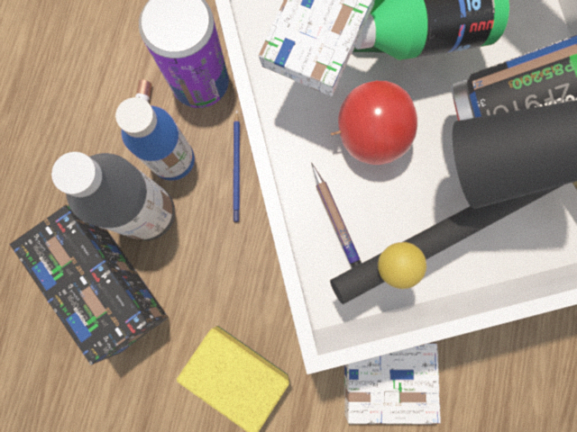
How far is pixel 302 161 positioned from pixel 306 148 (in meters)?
0.015

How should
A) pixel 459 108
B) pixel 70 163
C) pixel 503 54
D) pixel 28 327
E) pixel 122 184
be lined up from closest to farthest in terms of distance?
pixel 70 163, pixel 122 184, pixel 459 108, pixel 28 327, pixel 503 54

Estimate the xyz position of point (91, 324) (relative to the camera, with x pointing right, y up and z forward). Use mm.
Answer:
(-174, -96, 405)

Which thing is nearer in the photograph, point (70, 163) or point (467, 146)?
point (70, 163)

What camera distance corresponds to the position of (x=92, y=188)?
328 millimetres

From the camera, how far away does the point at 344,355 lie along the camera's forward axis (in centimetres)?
31.2

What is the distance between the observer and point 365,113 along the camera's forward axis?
16.98 inches

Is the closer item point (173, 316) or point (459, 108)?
point (459, 108)

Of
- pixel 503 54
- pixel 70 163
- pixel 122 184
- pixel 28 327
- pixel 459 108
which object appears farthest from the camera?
pixel 503 54

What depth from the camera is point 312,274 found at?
48.6 cm

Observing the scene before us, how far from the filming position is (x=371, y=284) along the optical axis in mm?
406

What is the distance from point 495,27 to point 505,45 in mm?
111

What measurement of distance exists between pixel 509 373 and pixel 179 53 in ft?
1.480

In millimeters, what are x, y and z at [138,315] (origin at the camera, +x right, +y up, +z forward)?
(-133, -88, 406)

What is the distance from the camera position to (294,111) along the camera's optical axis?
0.514 meters

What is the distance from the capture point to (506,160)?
1.137 feet

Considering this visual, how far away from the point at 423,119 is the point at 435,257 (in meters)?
0.155

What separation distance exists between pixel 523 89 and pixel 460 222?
12.6 centimetres

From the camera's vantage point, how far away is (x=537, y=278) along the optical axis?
0.437 meters

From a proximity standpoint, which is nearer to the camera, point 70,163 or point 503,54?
point 70,163

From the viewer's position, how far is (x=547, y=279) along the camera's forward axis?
41.2cm

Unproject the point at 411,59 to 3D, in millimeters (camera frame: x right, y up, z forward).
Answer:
(141, 179, 525)

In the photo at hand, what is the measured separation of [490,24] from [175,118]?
13.19 inches
